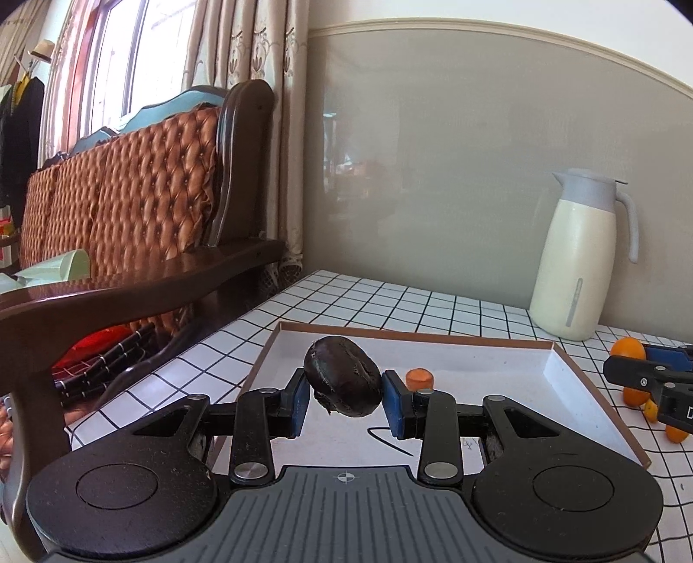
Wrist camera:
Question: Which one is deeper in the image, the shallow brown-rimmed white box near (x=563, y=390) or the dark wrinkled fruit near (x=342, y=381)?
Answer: The shallow brown-rimmed white box

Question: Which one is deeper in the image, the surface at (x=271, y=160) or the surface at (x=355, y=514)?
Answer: The surface at (x=271, y=160)

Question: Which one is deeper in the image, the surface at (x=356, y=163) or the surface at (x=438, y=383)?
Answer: The surface at (x=356, y=163)

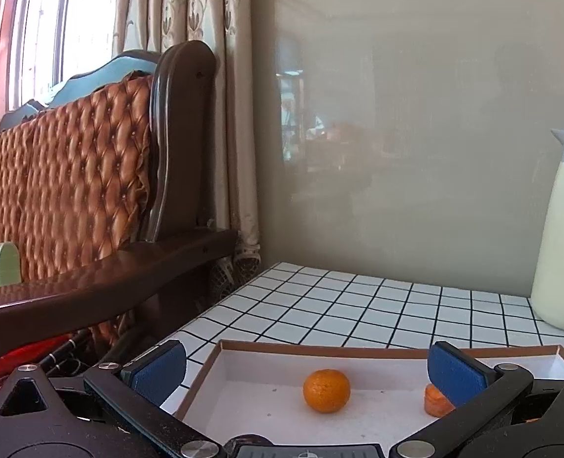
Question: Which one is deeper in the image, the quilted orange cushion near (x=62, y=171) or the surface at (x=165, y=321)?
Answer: The quilted orange cushion near (x=62, y=171)

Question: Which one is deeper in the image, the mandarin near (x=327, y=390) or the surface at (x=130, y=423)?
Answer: The mandarin near (x=327, y=390)

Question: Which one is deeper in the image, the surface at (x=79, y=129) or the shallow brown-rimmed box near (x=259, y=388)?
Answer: The surface at (x=79, y=129)

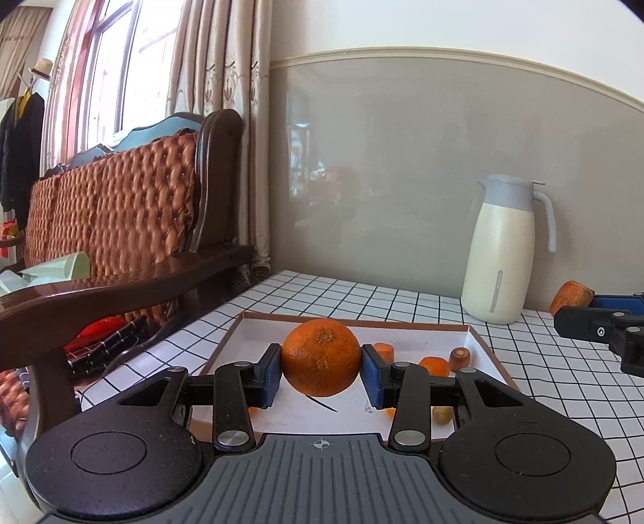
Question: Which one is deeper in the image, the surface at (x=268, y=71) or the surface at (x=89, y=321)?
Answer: The surface at (x=268, y=71)

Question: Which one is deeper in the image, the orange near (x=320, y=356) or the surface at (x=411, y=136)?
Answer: The surface at (x=411, y=136)

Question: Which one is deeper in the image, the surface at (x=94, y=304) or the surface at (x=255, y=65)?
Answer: The surface at (x=255, y=65)

